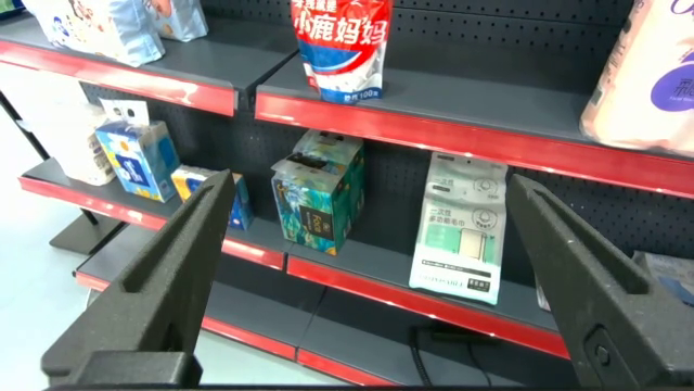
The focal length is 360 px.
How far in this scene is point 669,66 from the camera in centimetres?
34.7

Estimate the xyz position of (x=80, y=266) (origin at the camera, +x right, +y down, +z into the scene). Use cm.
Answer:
(-86.0, 20.8, 112.9)

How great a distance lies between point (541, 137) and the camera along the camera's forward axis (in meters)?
0.431

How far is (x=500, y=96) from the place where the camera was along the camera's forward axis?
0.507 meters

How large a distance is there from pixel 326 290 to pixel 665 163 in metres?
0.857

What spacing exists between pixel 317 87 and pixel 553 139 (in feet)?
1.029

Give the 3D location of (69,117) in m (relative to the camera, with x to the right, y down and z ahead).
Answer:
(-0.681, -0.205, 0.857)

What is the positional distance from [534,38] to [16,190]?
2037 millimetres

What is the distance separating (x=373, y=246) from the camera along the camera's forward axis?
789mm

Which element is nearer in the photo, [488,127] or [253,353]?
[488,127]

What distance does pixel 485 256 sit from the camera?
2.284 ft

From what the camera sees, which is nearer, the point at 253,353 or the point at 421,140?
the point at 421,140

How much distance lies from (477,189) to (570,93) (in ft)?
0.898

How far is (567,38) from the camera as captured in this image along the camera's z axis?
59.0 cm

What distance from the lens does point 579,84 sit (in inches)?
21.05

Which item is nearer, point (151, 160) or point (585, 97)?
point (585, 97)

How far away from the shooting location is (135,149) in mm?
777

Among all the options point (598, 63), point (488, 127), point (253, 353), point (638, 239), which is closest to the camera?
point (488, 127)

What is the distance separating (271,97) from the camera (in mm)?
516

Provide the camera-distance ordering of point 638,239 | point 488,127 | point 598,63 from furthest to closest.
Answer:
point 638,239 > point 598,63 > point 488,127

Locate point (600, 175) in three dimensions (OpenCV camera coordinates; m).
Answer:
(0.302, -0.032, 0.423)

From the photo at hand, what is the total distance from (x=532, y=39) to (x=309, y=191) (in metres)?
0.473

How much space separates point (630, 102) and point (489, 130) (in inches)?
5.65
